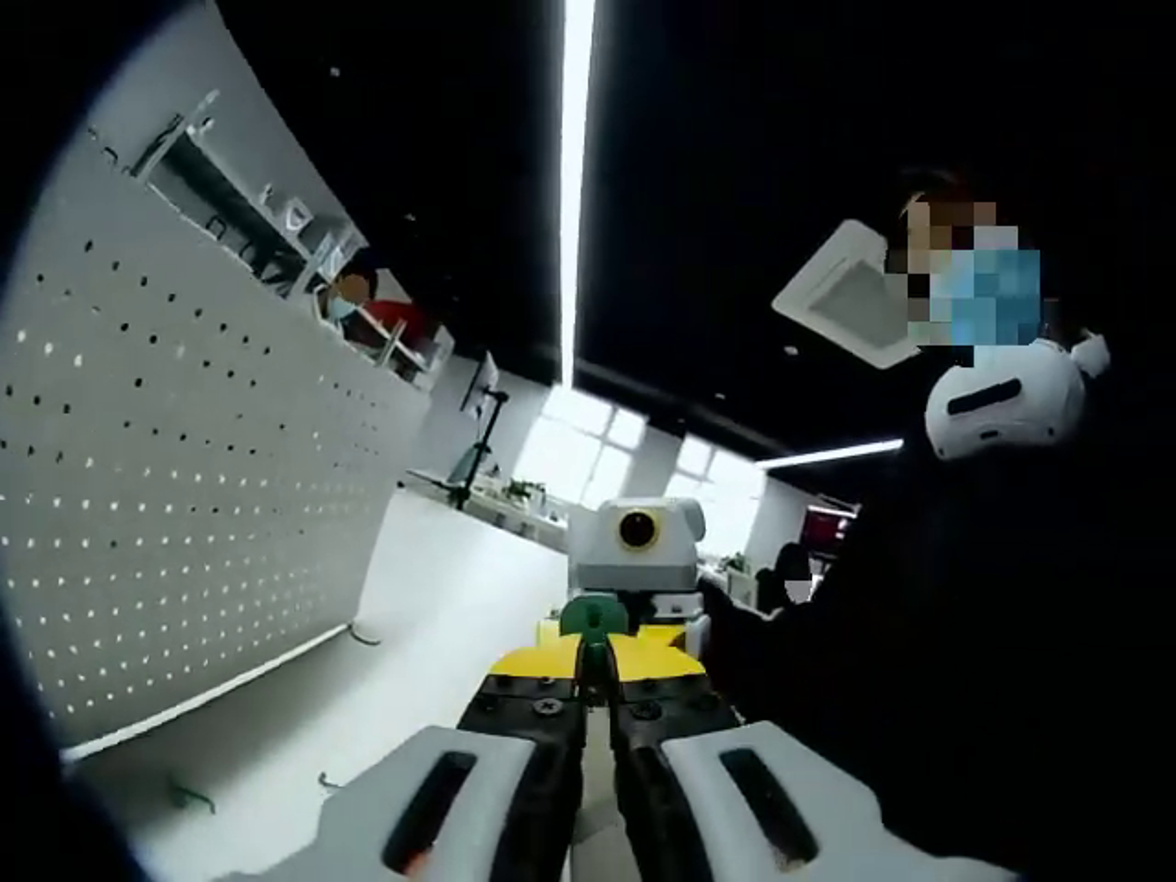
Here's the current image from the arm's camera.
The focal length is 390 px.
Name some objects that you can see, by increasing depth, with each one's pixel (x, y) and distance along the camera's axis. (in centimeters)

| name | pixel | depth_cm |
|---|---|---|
| computer monitor | [486, 379] | 216.4 |
| red object | [388, 313] | 374.1 |
| green potted plant | [517, 491] | 393.6 |

